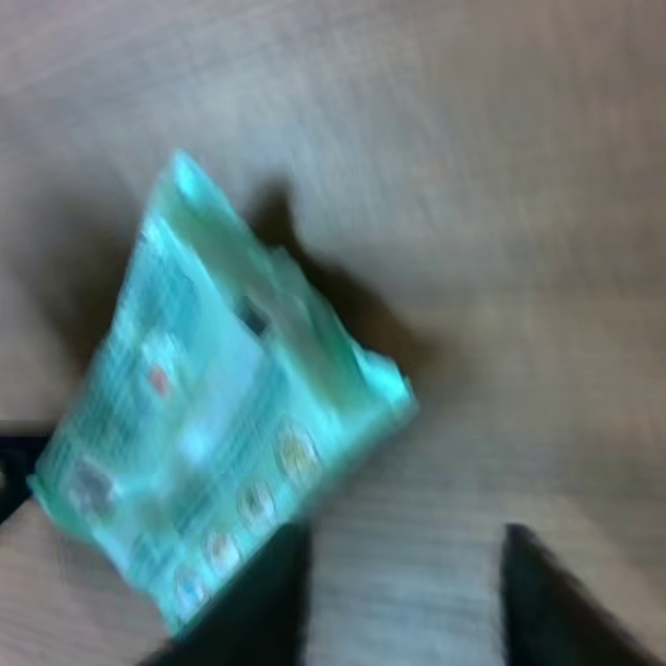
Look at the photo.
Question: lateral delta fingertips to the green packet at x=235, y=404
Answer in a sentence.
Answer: Compared with the fingertips, the green packet at x=235, y=404 sits off to the side by 4.0 centimeters left.

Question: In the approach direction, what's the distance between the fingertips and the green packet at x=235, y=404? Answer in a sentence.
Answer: Measured along the approach axis, the fingertips are short of the green packet at x=235, y=404 by 4.8 centimeters.

